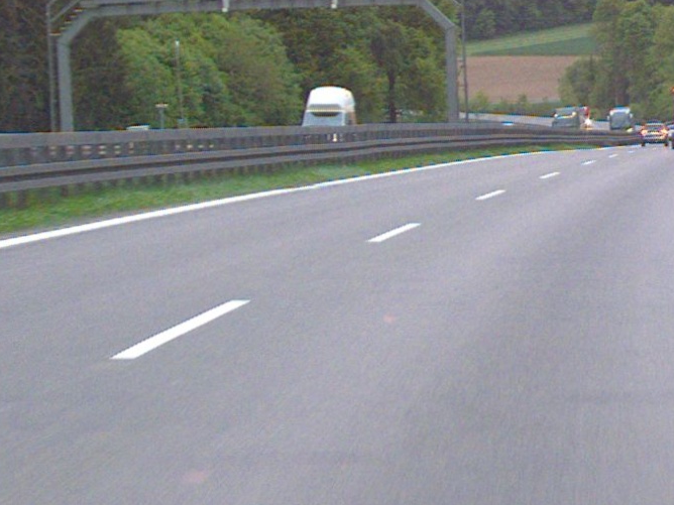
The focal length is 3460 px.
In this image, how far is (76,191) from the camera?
4780cm

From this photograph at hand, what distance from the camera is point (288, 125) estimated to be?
2634 inches

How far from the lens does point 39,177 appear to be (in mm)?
43576

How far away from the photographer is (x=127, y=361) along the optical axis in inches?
819
